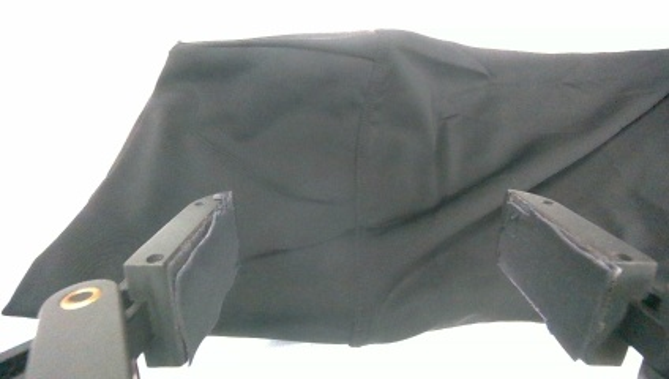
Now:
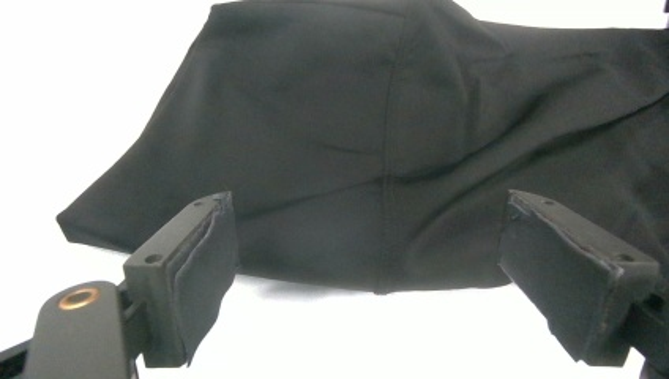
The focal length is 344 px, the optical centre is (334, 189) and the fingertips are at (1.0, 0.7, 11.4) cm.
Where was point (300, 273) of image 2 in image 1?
[274, 329]
